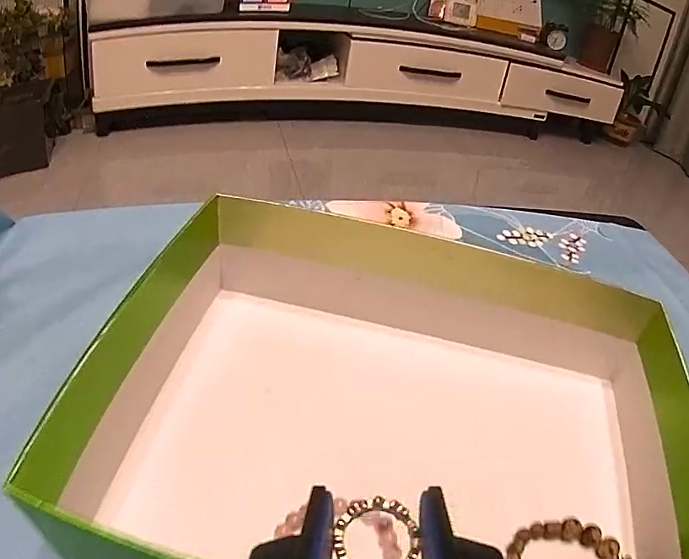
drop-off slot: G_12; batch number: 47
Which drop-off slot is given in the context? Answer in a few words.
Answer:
G_12
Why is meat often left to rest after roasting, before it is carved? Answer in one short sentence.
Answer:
Resting helps the meat hold on to its juices when it is cut.
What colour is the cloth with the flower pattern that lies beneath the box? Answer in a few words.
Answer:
Light blue
Along the viewing direction, how far away is the shallow green box located at (670, 375)? Roughly is fine. Tell me briefly.
Answer:
24 centimeters or so.
From the camera, how far is the spot at (627, 130)? Roughly is fine. Tell me briefly.
Answer:
Looks like 218 centimeters.
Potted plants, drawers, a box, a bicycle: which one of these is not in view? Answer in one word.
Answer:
Bicycle
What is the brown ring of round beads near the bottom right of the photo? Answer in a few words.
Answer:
A beaded bracelet
